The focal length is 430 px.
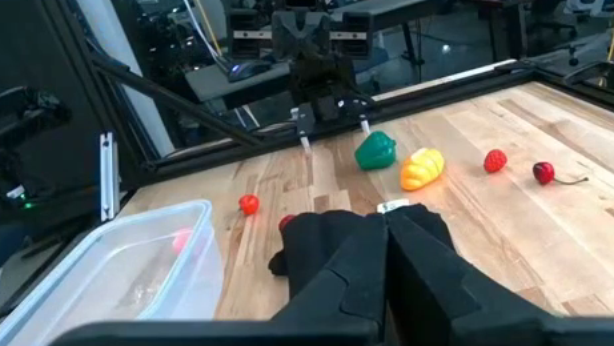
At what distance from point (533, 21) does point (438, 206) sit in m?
3.119

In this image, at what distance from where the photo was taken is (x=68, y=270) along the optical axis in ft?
1.259

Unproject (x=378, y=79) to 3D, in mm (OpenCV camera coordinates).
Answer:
(626, -810, 3671)

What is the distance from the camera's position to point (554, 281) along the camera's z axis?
0.309 m

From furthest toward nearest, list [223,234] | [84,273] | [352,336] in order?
1. [223,234]
2. [84,273]
3. [352,336]

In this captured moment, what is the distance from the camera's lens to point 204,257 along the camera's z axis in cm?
38.2

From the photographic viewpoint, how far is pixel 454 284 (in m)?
0.067

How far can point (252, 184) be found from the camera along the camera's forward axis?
2.158 ft

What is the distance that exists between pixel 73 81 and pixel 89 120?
68mm

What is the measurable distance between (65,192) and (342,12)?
0.614 m

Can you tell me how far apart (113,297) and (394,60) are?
133.17 inches

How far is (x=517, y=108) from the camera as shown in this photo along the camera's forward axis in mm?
623

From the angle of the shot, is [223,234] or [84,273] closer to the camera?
[84,273]

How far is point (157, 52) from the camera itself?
148.20 inches

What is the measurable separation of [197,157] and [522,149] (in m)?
0.560

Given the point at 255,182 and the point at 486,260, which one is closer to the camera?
the point at 486,260

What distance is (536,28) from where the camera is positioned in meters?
2.963

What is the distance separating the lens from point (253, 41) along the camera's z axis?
567mm

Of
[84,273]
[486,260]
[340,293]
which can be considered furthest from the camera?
[84,273]

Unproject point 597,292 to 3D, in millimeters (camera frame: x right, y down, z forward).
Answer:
(204, 84, 288)

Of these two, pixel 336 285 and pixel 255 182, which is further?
pixel 255 182

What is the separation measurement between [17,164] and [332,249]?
0.700 metres

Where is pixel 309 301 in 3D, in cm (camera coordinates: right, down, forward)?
(0.1, 1.9, 6.4)
